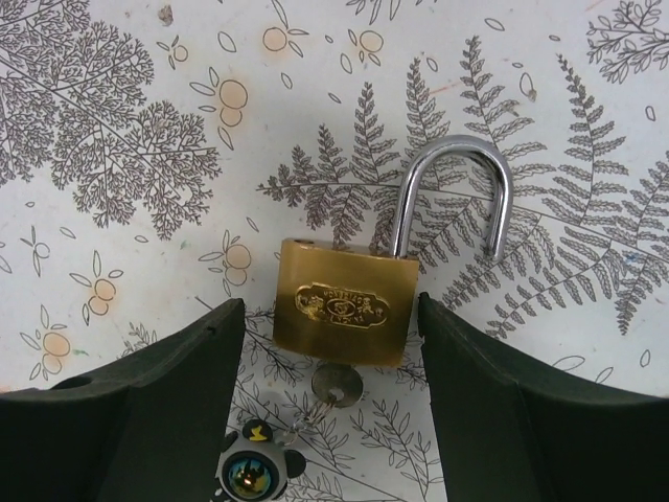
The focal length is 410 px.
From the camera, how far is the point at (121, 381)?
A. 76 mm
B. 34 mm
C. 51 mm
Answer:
A
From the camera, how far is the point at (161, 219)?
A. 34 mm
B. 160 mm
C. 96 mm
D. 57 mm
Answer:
B
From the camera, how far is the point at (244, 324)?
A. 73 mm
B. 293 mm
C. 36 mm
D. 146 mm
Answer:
D
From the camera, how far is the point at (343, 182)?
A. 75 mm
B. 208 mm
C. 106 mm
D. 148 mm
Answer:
D
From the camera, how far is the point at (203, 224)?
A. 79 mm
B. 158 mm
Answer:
B
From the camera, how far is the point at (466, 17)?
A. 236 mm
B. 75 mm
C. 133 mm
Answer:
C
